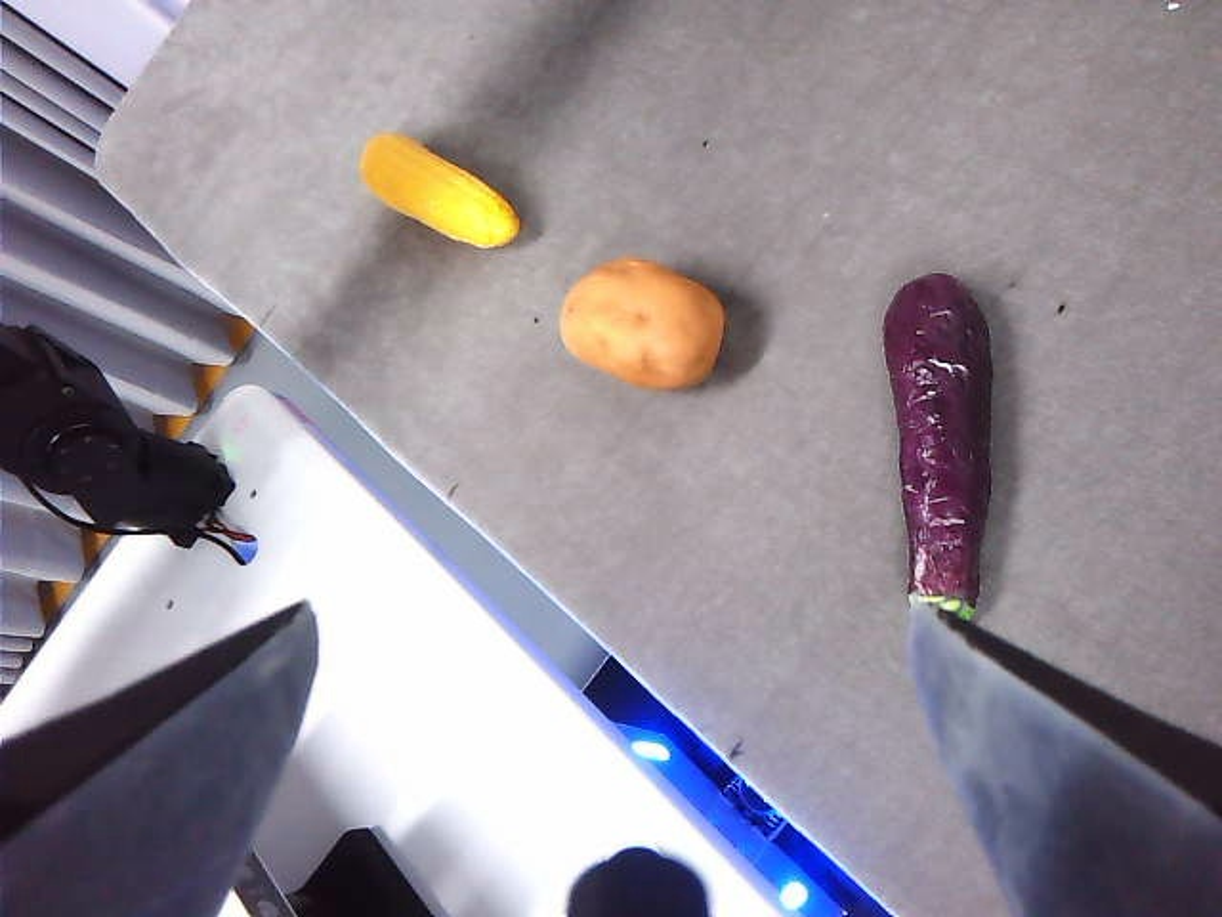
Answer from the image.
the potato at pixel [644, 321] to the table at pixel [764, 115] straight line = 15.9 centimetres
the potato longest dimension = 8.6 centimetres
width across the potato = 6.1 centimetres
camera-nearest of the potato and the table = The potato
